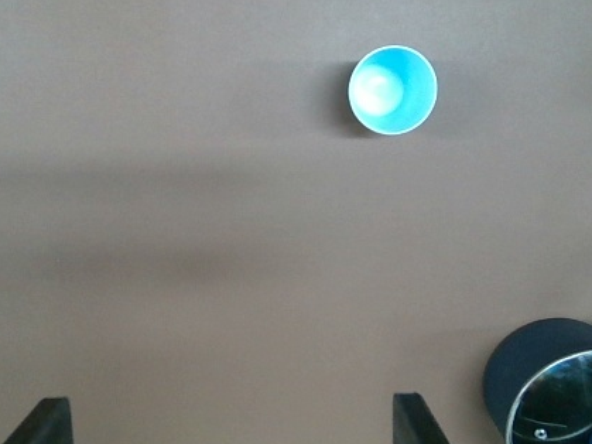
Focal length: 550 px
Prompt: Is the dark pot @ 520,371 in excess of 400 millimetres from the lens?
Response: Yes

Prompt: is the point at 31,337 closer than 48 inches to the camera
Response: Yes

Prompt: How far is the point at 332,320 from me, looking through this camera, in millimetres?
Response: It's about 609 millimetres away.

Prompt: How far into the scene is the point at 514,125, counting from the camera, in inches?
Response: Depth: 22.1 inches.

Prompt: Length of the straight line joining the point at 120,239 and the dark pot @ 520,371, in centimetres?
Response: About 43.1 centimetres, straight-line.

